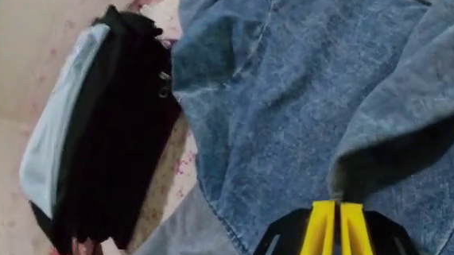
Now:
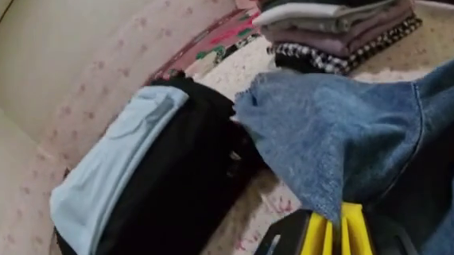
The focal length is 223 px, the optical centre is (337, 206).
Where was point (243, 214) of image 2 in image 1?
[181, 136]
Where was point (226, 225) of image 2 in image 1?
[167, 151]
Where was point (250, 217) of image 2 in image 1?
[186, 137]
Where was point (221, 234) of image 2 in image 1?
[164, 159]
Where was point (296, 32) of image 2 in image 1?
out of view
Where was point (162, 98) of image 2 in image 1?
[86, 39]
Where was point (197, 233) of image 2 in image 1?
[141, 162]
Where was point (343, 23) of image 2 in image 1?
out of view
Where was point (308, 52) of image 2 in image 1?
out of view
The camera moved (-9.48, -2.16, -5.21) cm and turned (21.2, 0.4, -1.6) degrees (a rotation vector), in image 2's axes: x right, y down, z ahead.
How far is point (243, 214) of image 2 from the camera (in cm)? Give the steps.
Same point in image 1: (181, 136)
Lens distortion: too large to triangulate
Depth ≈ 39.3 cm
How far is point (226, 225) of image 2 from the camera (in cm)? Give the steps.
Same point in image 1: (167, 151)
Lens distortion: too large to triangulate
Depth ≈ 39.4 cm
